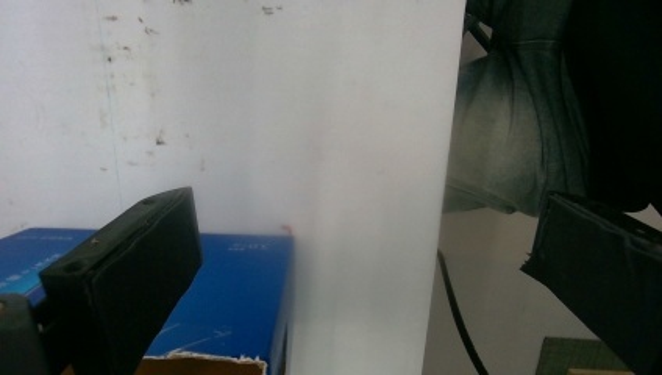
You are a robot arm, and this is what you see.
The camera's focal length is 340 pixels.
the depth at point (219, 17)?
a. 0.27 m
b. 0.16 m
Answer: a. 0.27 m
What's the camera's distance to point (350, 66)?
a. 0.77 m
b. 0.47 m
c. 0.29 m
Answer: c. 0.29 m
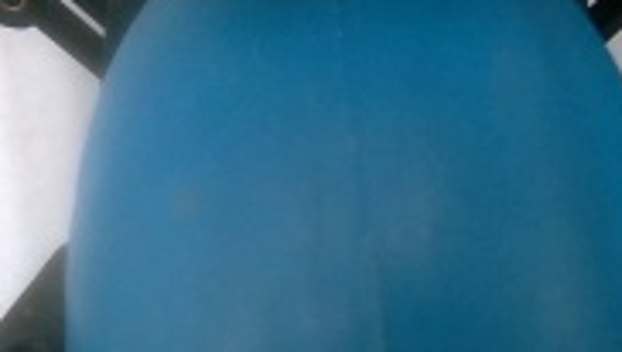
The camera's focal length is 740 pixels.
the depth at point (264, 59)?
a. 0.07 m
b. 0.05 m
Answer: a. 0.07 m
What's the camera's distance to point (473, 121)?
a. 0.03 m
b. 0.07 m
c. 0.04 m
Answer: b. 0.07 m
